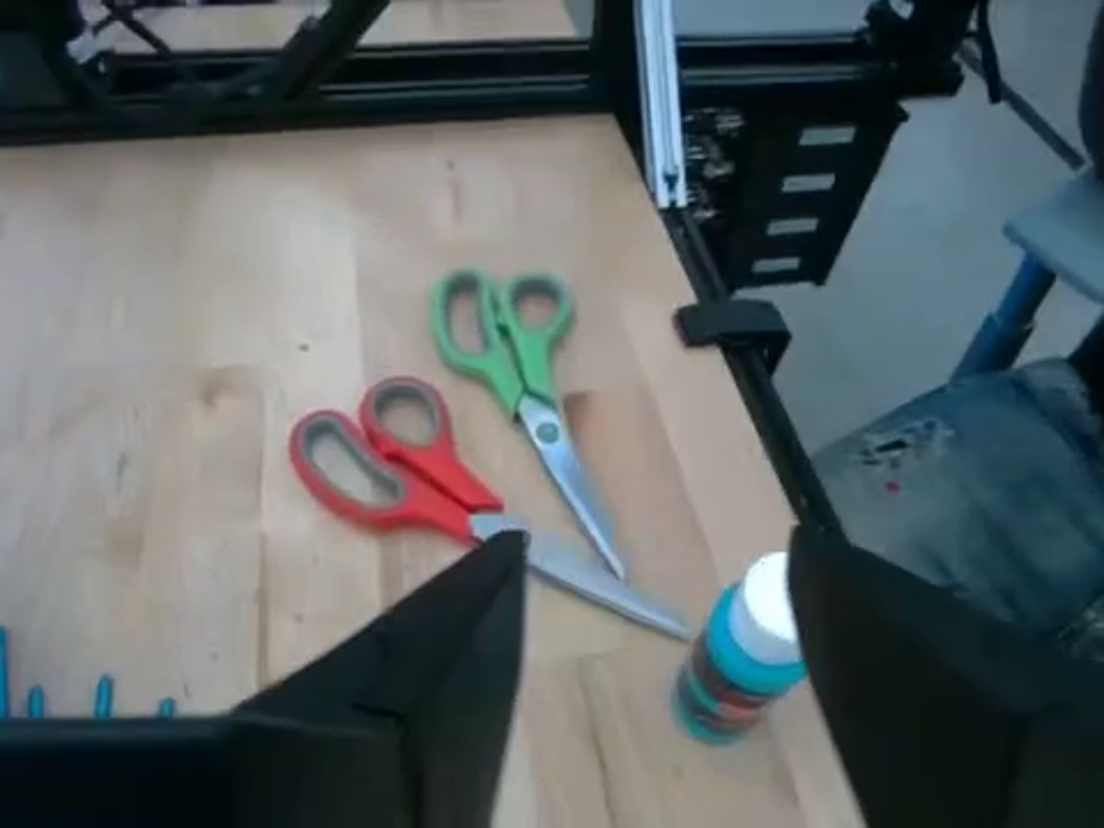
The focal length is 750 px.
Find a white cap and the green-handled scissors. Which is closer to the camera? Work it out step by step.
White cap: at (764, 624), depth: about 20.7 cm
Green-handled scissors: at (509, 364), depth: about 37.1 cm
Compare the depths: 20.7 < 37.1
Closer to the camera: white cap
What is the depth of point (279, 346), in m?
0.375
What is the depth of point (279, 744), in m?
0.040
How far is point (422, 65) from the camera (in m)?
0.514
